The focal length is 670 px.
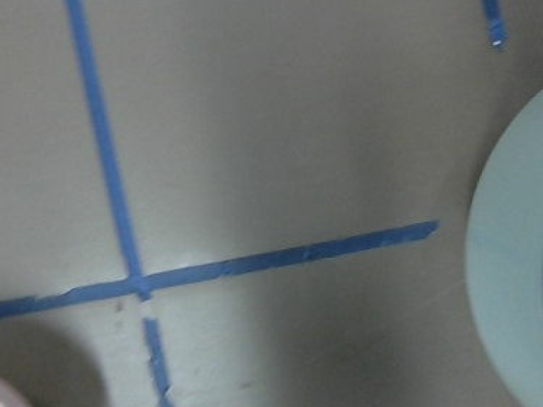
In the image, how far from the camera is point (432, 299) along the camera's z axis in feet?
1.453

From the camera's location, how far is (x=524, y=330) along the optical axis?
320 mm

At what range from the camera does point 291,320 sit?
447 mm

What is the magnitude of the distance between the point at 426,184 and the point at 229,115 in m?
0.136

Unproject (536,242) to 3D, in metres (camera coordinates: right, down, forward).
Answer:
(0.122, 0.018, 0.306)

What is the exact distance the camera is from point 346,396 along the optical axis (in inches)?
17.73

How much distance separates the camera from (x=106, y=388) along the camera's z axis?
44.2 centimetres

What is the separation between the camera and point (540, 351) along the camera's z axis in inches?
12.07

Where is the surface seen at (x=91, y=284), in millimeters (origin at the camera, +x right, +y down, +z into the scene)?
(-117, 53, 442)

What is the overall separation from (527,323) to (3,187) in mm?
332

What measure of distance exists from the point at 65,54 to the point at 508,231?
294 mm

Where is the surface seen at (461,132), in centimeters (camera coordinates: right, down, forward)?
(12.3, -4.6, 43.3)

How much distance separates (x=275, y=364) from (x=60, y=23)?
26.3cm

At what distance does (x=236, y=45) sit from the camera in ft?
1.425

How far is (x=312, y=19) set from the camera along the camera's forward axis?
16.97 inches

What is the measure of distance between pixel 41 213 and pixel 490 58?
30.9 centimetres

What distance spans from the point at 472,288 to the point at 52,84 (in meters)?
0.294

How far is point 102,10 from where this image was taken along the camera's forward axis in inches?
17.16
